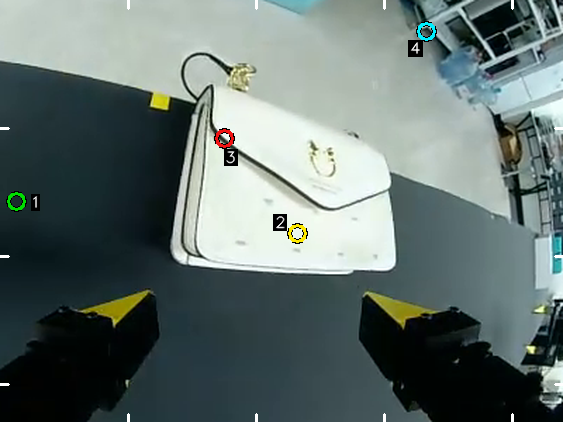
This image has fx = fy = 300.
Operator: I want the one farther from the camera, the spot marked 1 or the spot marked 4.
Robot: The spot marked 4
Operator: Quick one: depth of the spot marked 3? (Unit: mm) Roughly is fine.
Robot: 194 mm
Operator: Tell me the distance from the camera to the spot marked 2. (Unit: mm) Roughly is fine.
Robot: 216 mm
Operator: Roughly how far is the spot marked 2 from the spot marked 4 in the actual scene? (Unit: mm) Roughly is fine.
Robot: 3875 mm
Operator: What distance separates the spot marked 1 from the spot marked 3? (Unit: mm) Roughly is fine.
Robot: 169 mm
